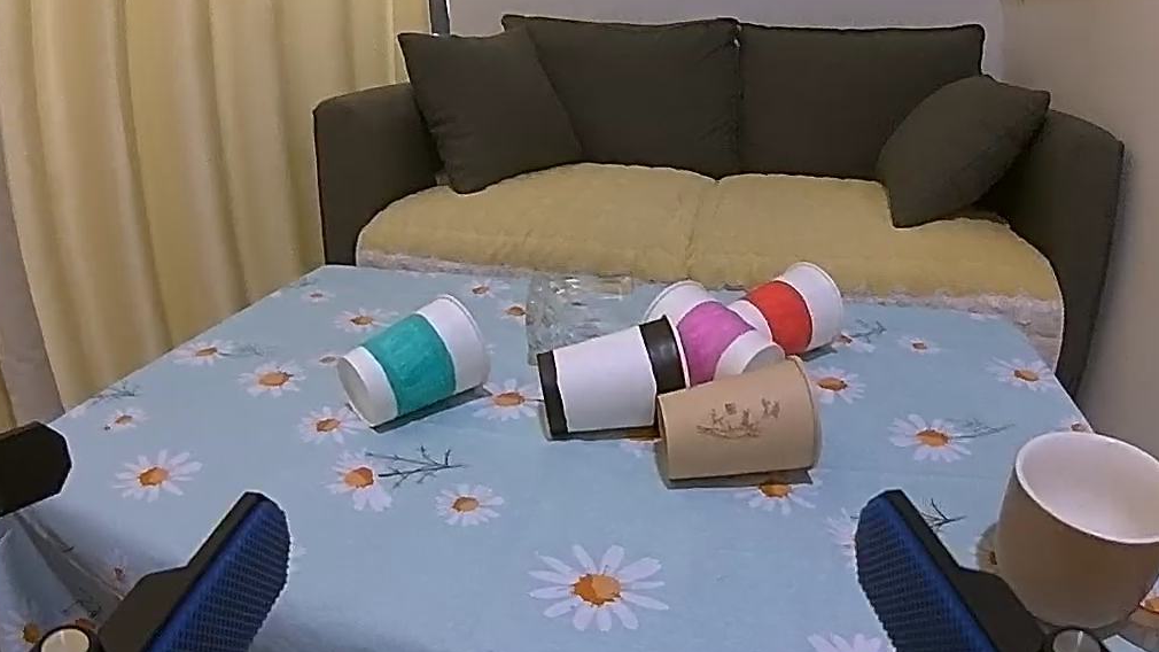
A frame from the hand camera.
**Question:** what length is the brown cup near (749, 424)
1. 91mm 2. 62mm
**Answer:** 1. 91mm

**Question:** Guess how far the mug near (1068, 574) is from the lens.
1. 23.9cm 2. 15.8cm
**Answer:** 1. 23.9cm

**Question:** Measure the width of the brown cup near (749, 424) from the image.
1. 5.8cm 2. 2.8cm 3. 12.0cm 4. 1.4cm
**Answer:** 1. 5.8cm

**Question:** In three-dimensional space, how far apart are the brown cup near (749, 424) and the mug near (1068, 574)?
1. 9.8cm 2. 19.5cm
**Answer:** 2. 19.5cm

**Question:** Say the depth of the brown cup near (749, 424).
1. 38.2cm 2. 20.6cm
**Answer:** 1. 38.2cm

